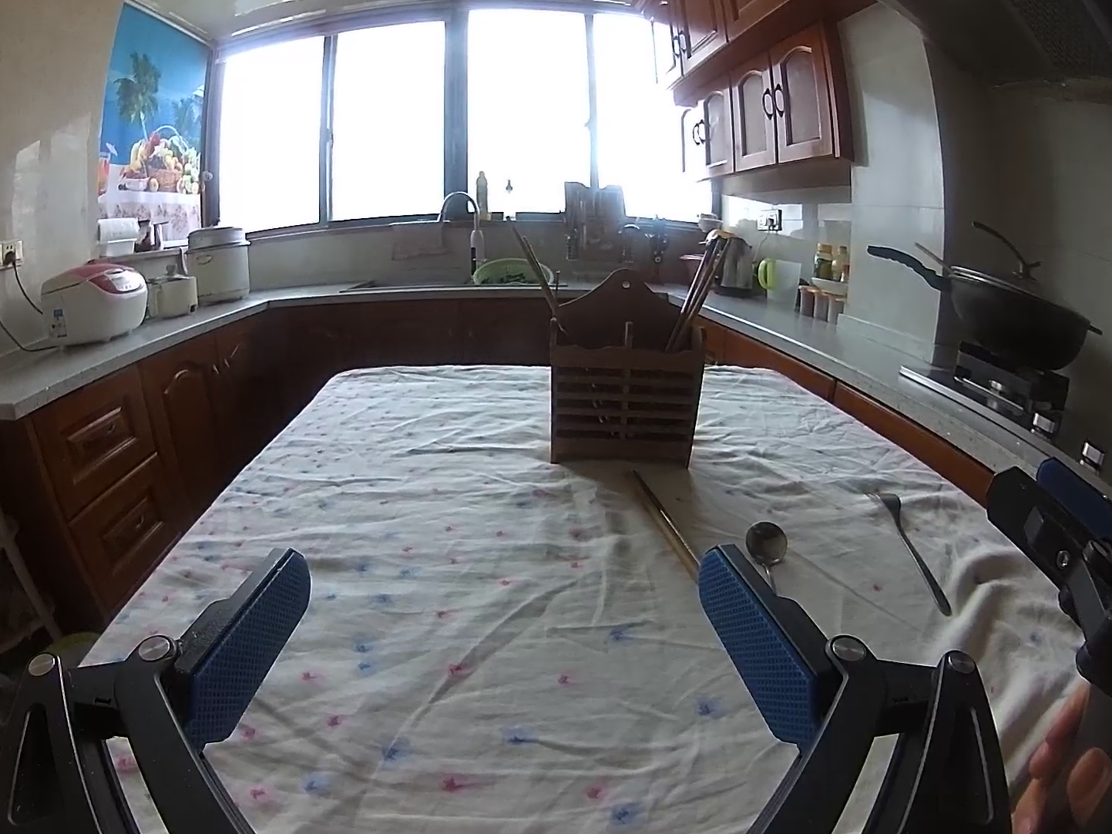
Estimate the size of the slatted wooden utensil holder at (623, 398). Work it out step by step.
Physical size ≈ 18.9 cm
Edge pixels: (623, 458), (629, 270)
Size in pixels = √((629 − 623)² + (458 − 270)²) = 188 px
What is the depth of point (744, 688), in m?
0.20
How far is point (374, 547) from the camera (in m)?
0.33
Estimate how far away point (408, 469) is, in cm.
44.5
